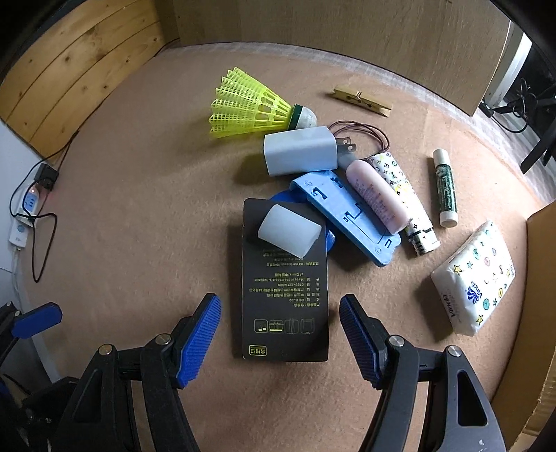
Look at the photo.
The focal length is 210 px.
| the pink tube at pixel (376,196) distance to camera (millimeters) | 122 |
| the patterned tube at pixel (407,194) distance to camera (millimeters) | 130 |
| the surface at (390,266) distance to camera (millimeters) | 128 |
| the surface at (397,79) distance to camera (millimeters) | 187 |
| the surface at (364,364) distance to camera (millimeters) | 73 |
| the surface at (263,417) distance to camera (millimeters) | 108 |
